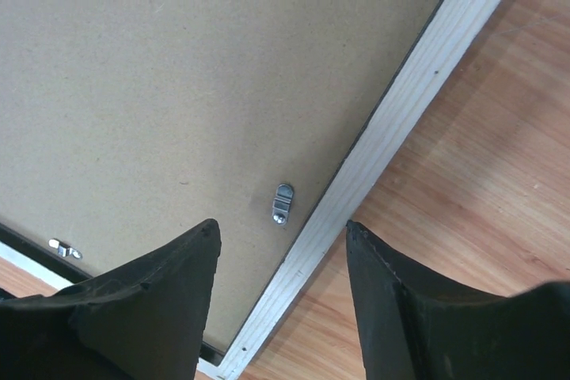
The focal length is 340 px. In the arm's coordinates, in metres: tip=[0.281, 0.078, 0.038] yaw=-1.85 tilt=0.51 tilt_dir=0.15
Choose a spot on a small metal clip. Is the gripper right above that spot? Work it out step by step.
Small metal clip: at (285, 191)
Where the gripper would land: (296, 200)
Error right in the picture ~ -0.005 m
Error up in the picture ~ 0.005 m
Picture right, in the arm's axes = (cos(yaw), sin(yaw)) = (cos(-1.85), sin(-1.85)) = (-0.276, -0.961)
Picture up, in the arm's axes = (-sin(yaw), cos(yaw)) = (0.961, -0.276)
Move = error right * picture right + error up * picture up = -0.005 * (-0.276, -0.961) + 0.005 * (0.961, -0.276) = (0.006, 0.003) m
Goal = tip + move = (0.281, 0.078) + (0.006, 0.003) = (0.287, 0.081) m
Length of the move = sqrt(0.006**2 + 0.003**2) = 0.007 m
Lined up (within 0.02 m)? 0.007 < 0.02, so yes
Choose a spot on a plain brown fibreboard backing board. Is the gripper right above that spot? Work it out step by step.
Plain brown fibreboard backing board: at (152, 107)
Where the gripper would land: (296, 200)
Error right in the picture ~ -0.076 m
Error up in the picture ~ 0.045 m
Picture right, in the arm's axes = (cos(yaw), sin(yaw)) = (cos(-1.85), sin(-1.85)) = (-0.276, -0.961)
Picture up, in the arm's axes = (-sin(yaw), cos(yaw)) = (0.961, -0.276)
Move = error right * picture right + error up * picture up = -0.076 * (-0.276, -0.961) + 0.045 * (0.961, -0.276) = (0.064, 0.061) m
Goal = tip + move = (0.281, 0.078) + (0.064, 0.061) = (0.345, 0.139) m
Length of the move = sqrt(0.064**2 + 0.061**2) = 0.088 m
Lined up (within 0.02 m)? 0.088 >= 0.02, so no
